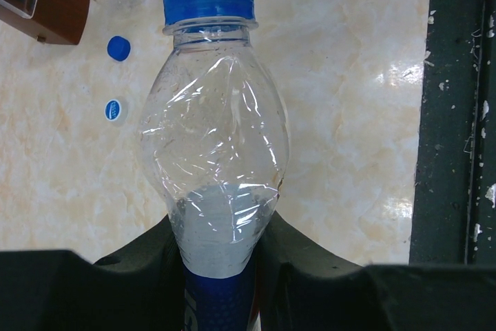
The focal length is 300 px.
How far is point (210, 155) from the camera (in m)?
0.088
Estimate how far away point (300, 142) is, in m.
0.287
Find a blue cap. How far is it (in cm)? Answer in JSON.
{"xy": [120, 46], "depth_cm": 38.3}
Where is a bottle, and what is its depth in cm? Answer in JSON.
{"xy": [213, 134], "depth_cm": 8.8}
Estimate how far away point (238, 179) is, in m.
0.088
